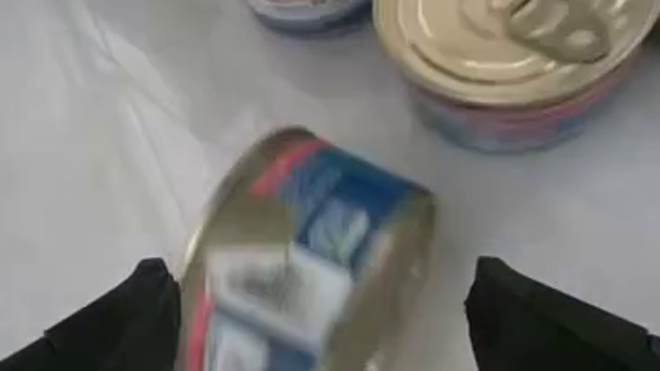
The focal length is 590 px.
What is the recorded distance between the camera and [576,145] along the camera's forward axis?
0.212 m

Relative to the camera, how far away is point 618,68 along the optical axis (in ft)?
0.578

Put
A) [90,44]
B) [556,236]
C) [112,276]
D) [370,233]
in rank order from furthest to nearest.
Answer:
1. [90,44]
2. [112,276]
3. [556,236]
4. [370,233]

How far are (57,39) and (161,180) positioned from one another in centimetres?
11.3

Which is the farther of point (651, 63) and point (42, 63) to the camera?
point (42, 63)

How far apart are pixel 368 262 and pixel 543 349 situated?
61 mm

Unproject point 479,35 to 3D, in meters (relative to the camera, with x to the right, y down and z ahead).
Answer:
(0.045, -0.046, 0.186)

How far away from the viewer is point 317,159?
0.157m

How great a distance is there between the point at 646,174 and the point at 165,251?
0.175m

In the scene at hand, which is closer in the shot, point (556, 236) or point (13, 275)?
point (556, 236)

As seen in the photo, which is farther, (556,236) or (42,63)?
(42,63)

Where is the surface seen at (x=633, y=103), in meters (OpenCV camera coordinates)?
(0.102, -0.028, 0.212)

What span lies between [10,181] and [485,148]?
0.707ft

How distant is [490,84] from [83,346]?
0.146 metres

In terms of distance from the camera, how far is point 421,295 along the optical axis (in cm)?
20.5

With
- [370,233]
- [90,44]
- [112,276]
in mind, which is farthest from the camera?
[90,44]

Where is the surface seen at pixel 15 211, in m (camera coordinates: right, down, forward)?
(-0.148, 0.012, 0.263)

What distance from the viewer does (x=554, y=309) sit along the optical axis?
0.279ft

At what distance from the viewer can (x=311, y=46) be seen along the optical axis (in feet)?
0.834

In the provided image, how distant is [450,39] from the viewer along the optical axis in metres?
0.188

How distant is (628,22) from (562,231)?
0.219 feet

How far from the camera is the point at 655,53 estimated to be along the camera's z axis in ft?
0.710

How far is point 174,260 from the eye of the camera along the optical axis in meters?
0.233
